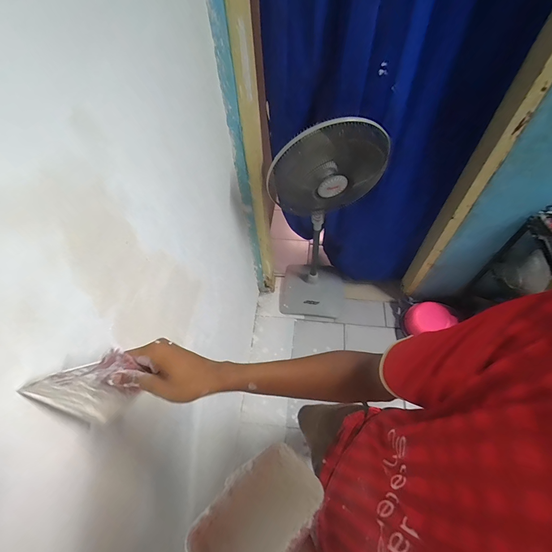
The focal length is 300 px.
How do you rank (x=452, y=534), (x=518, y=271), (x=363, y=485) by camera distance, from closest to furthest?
(x=452, y=534) < (x=363, y=485) < (x=518, y=271)

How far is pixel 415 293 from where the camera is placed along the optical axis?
182.5 centimetres

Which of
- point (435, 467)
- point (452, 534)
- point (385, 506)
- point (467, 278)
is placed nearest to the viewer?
point (452, 534)

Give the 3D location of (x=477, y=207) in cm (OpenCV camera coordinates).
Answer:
(83.8, -28.4, 123.4)

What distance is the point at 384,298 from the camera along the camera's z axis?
1814 millimetres

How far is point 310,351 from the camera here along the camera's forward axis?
1.696 m

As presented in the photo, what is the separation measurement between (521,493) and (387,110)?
108.7cm

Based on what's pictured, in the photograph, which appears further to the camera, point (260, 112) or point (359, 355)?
point (260, 112)

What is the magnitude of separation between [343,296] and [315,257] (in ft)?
0.945

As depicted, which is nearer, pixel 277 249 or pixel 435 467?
pixel 435 467

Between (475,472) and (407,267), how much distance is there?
1637mm

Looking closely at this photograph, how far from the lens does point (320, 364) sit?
0.439 meters

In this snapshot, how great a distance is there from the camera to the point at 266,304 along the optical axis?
1.809 meters

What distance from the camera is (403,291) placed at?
1.866m

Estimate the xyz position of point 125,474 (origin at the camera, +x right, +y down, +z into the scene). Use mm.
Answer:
(-264, 347, 520)

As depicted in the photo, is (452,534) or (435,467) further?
(435,467)

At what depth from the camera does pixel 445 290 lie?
1677 millimetres

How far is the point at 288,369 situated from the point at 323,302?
1371 mm

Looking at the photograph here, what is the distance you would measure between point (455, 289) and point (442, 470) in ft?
5.542

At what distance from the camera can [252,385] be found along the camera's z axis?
1.281 feet

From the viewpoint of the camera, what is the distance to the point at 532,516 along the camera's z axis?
17.4cm

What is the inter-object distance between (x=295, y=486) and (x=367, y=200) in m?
1.052

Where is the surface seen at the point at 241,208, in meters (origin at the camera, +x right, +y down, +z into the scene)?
(-0.155, -0.303, 1.328)
